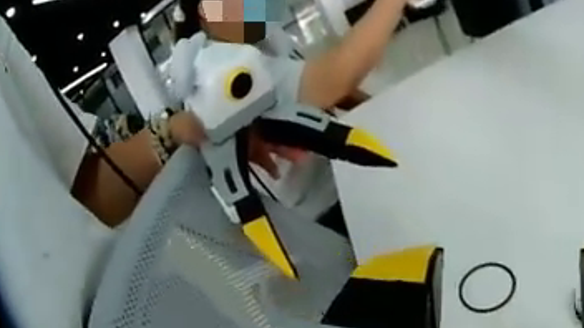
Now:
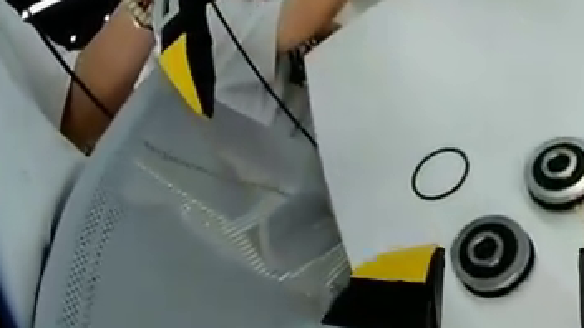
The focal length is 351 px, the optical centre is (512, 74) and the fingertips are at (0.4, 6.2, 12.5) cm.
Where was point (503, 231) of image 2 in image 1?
out of view
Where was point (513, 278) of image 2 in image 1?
out of view
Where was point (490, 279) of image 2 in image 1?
out of view
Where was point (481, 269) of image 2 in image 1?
out of view
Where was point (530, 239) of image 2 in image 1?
out of view
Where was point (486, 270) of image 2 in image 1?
out of view
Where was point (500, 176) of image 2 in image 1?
[548, 296]
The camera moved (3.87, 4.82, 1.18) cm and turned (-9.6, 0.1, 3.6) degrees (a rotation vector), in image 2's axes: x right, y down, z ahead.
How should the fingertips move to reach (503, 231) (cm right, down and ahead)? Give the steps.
Match in image 1: out of view, so can't triangulate
Depth by eye: about 16.5 cm
Right of the camera: about -0.5 cm
Down from the camera: about 7.9 cm
From the fingertips = (right, down, depth) - fingertips = (-0.5, 7.9, 16.5) - (0.4, 6.2, 12.5) = (-0.9, 1.7, 4.0) cm
Would closing now pinch that exact spot? no
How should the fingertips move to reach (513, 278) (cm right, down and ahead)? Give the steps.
Match in image 1: out of view, so can't triangulate
Depth by eye: about 14.7 cm
Right of the camera: about 0.0 cm
Down from the camera: about 9.7 cm
From the fingertips = (right, down, depth) - fingertips = (0.0, 9.7, 14.7) - (0.4, 6.2, 12.5) = (-0.4, 3.5, 2.2) cm
Would closing now pinch that exact spot? no
